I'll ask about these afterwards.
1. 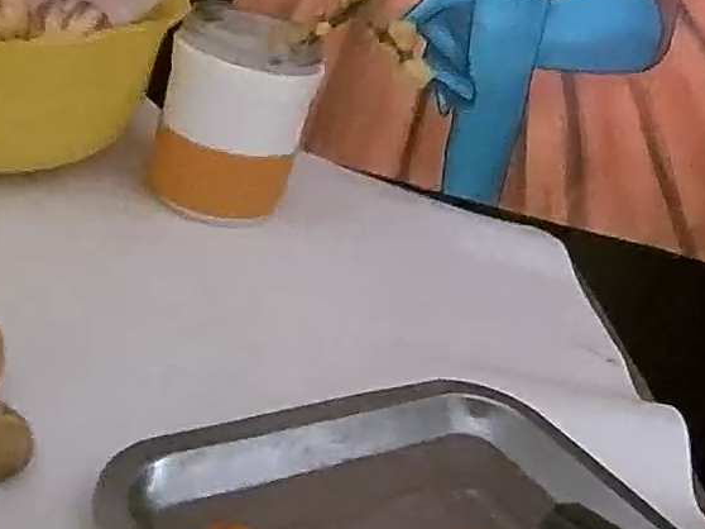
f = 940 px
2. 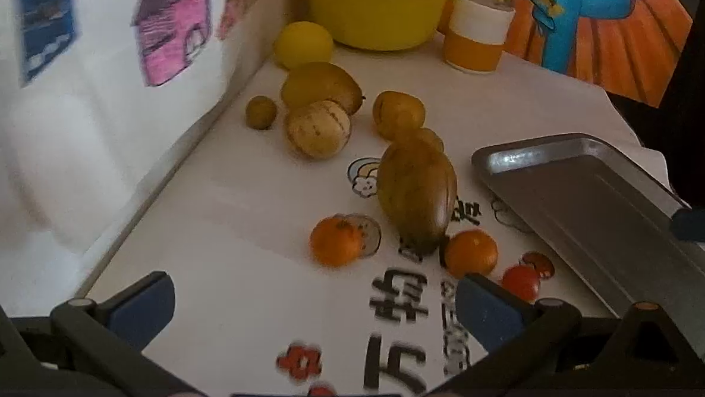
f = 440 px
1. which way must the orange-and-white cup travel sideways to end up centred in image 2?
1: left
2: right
1
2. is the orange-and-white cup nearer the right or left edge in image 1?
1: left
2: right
1
